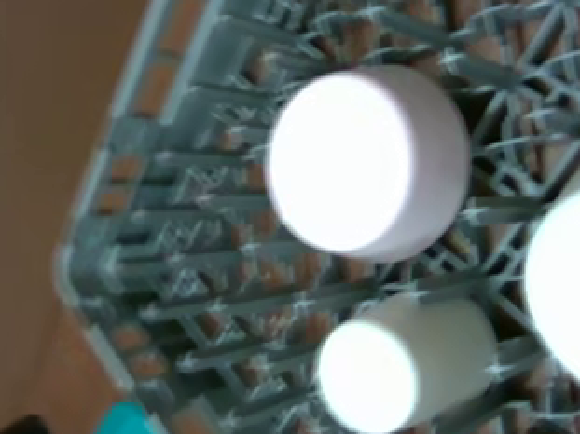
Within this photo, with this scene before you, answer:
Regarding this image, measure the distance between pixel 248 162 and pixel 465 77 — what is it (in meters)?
0.189

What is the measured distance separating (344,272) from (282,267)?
0.198 feet

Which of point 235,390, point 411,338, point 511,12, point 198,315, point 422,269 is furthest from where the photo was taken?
point 198,315

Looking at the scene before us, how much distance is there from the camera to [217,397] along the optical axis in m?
0.474

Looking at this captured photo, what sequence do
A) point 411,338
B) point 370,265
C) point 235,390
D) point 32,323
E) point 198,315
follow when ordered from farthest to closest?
point 32,323
point 198,315
point 235,390
point 370,265
point 411,338

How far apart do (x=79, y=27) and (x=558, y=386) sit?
458 mm

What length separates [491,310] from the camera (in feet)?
1.173

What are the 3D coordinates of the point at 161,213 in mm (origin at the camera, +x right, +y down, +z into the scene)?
(-98, -3, 461)

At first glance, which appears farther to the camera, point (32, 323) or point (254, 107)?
point (32, 323)

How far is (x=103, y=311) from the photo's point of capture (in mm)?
501

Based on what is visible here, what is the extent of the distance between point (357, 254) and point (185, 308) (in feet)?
0.604

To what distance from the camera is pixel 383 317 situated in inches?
11.80

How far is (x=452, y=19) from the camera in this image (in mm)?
370

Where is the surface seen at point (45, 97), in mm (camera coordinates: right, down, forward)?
(-219, -107, 541)

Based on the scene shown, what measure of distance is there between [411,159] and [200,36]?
8.54 inches

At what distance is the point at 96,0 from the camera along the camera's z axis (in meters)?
0.513

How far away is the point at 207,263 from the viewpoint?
0.450 meters

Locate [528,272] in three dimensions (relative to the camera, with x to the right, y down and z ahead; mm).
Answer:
(103, 24, 262)

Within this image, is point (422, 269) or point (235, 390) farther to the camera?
point (235, 390)

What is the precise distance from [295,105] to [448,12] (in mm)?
116

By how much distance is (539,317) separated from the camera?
0.260m

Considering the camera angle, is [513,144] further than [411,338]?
Yes

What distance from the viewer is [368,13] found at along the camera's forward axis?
0.360 meters
